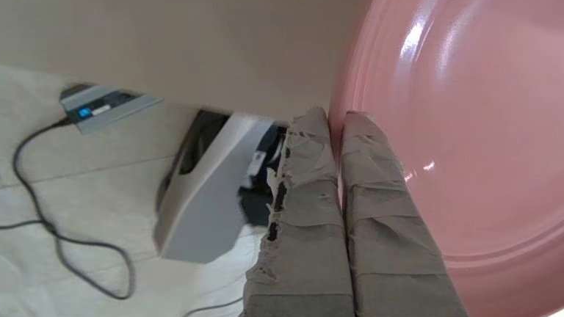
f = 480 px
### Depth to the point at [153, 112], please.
Roughly 1.197 m

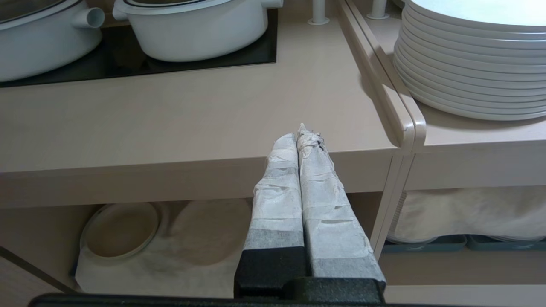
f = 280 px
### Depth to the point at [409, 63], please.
Roughly 0.385 m

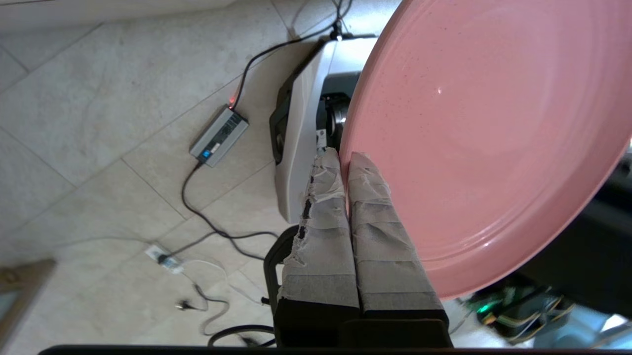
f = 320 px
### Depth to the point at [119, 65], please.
Roughly 0.972 m

